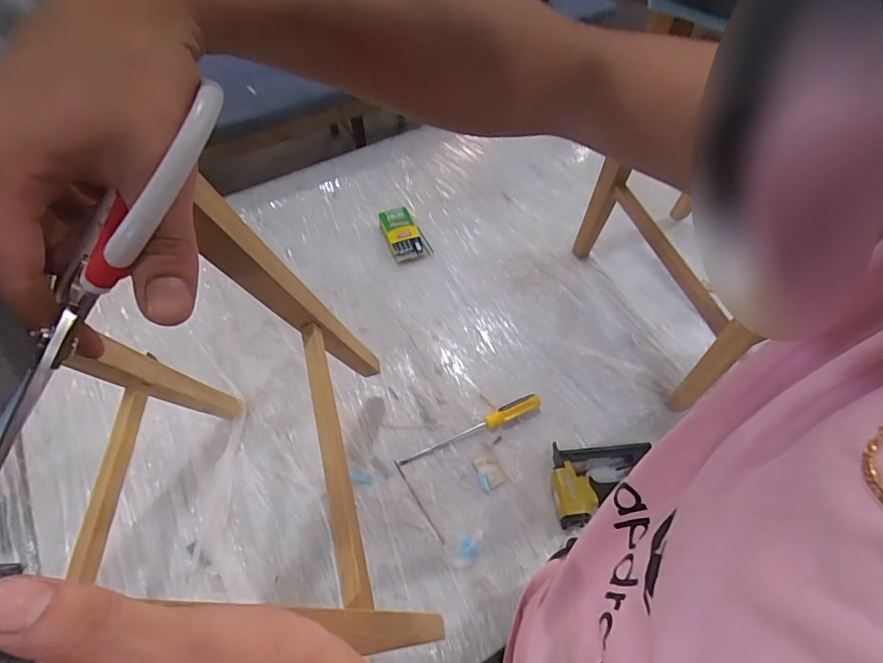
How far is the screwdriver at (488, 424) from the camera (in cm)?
85.7
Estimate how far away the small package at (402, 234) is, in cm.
111.7
